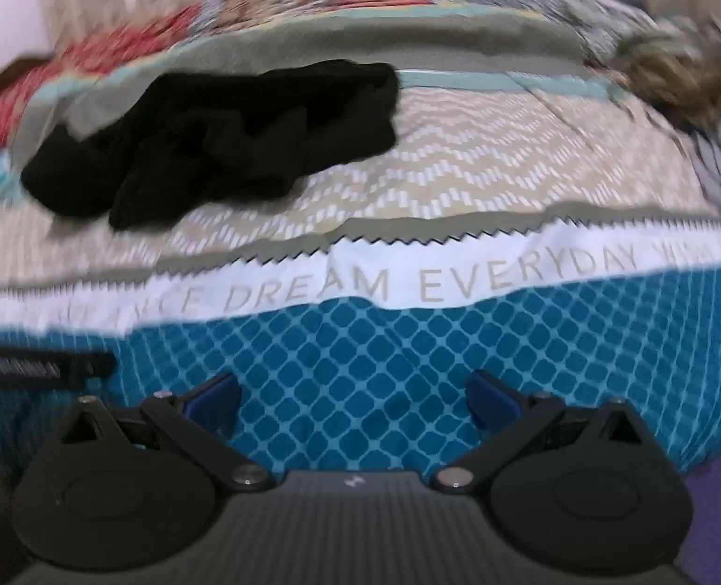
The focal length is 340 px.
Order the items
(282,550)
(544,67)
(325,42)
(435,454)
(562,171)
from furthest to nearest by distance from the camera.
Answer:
(325,42) > (544,67) > (562,171) > (435,454) > (282,550)

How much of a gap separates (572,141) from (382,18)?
516mm

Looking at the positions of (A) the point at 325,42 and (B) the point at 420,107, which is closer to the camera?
(B) the point at 420,107

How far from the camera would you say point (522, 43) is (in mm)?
519

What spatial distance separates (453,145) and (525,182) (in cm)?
7.4

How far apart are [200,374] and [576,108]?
460mm

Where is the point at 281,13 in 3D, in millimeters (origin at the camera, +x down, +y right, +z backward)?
(-840, -230, -781)

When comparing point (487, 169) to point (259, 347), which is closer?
point (259, 347)

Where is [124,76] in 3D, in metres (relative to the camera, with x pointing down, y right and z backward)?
(-0.541, -0.583, -0.592)

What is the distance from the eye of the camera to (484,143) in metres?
0.265

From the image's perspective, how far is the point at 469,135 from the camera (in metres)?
0.277

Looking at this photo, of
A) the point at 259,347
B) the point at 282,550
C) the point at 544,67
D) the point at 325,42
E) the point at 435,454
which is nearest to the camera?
the point at 282,550

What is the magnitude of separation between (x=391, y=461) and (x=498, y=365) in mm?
69

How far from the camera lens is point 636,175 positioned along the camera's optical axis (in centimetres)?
21.6

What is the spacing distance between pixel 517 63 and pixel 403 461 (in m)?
0.644

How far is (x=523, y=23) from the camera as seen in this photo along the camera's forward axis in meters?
0.505

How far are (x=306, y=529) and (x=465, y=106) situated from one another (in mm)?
395

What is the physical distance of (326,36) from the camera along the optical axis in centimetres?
54.6

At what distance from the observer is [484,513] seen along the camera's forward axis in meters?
0.045

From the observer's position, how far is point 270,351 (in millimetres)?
178

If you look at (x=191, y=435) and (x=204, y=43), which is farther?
(x=204, y=43)

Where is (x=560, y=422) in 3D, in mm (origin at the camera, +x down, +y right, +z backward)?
(33, 52, -75)

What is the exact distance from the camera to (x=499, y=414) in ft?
0.340
